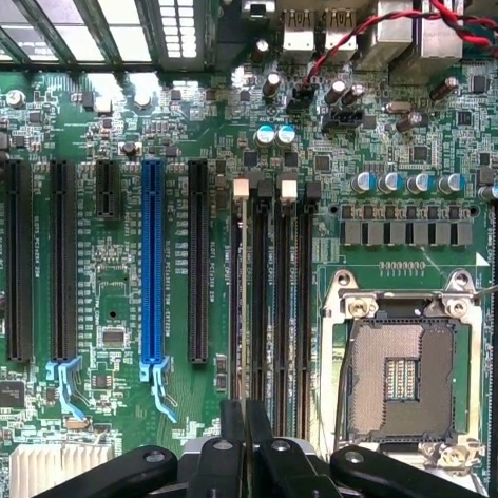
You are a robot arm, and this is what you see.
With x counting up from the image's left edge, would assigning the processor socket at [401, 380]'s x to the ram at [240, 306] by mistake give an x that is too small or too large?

Too large.

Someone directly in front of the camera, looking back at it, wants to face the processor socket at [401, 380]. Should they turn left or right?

Left.

